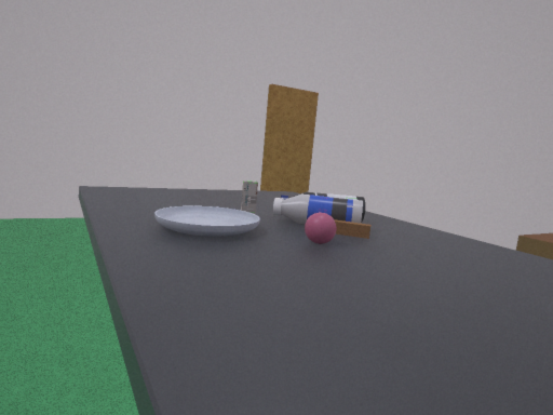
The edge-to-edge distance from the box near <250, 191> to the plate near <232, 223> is 0.04 m.
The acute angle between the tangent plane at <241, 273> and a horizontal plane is 0°.
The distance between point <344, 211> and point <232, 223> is 0.18 m.
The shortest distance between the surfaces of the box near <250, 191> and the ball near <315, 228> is 0.16 m.
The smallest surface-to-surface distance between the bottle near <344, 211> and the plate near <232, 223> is 0.05 m.
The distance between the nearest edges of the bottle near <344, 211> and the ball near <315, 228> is 0.08 m.
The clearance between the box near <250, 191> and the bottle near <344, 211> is 0.03 m.
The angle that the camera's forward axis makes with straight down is 81°.
